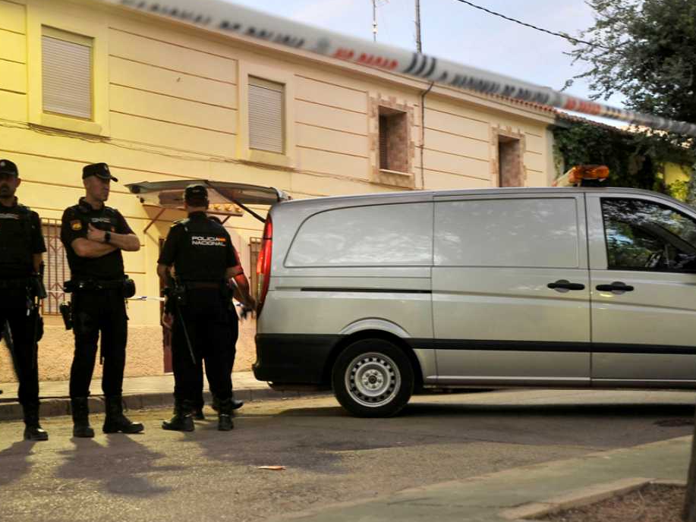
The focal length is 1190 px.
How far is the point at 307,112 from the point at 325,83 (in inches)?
31.8

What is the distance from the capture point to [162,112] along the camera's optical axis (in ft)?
57.6

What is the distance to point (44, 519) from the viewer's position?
16.7ft

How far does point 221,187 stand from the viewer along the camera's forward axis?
51.5ft

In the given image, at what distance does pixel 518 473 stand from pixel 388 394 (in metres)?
3.51

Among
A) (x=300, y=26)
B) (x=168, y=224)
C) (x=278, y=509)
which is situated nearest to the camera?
(x=300, y=26)

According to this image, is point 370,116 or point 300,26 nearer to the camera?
point 300,26

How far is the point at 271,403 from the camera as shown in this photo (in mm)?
12525

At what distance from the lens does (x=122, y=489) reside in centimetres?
583

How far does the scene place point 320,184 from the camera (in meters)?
20.4

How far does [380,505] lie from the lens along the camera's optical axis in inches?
200

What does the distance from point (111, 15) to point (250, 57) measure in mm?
3026

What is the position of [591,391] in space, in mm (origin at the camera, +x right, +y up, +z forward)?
(2716, -1452, 13444)

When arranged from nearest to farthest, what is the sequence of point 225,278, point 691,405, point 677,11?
point 225,278 → point 691,405 → point 677,11

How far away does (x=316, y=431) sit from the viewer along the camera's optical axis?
8506 mm

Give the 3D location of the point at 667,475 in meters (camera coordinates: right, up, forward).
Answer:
(1.53, -1.03, 5.80)

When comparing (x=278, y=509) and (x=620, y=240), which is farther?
(x=620, y=240)

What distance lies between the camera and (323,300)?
31.8 feet

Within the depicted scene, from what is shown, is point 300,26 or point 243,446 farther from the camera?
point 243,446

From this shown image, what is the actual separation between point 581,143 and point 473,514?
22983 mm

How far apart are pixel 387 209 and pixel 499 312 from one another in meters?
1.25

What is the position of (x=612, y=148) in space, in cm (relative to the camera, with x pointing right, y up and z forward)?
(583, 249, 2658)

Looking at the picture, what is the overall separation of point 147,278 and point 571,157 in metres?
13.0
